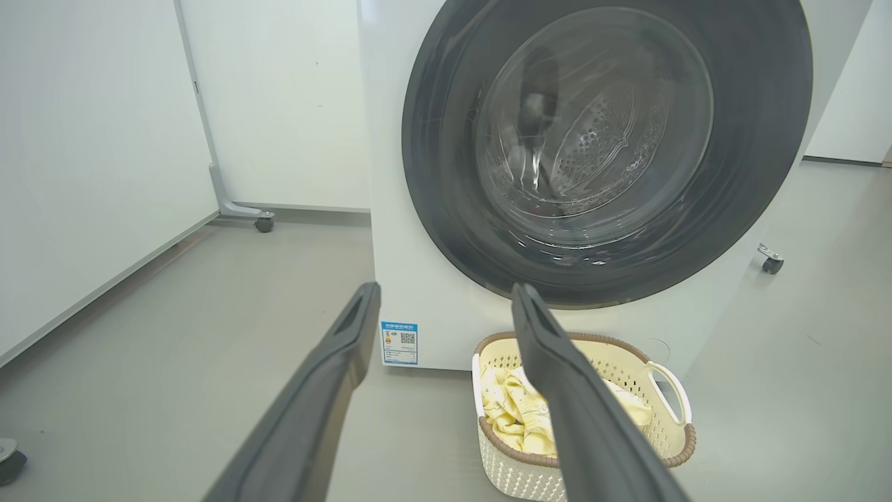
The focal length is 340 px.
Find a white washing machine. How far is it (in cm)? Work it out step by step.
Pixel: (589, 124)
Edges: (371, 187), (779, 187)
Size in the image = 779 − 371 = 408 px
Real size ≈ 52.2 cm
Depth = focal length × real size / size in the image = 340 × 52.2 / 408 = 43.5 cm
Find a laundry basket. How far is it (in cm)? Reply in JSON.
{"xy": [525, 473], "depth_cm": 42.0}
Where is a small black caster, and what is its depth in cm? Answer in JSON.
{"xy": [265, 222], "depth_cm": 120.6}
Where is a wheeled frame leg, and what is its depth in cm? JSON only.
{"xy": [772, 263], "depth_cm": 107.5}
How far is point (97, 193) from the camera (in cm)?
77.4
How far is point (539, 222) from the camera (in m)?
0.525
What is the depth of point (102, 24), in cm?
73.7
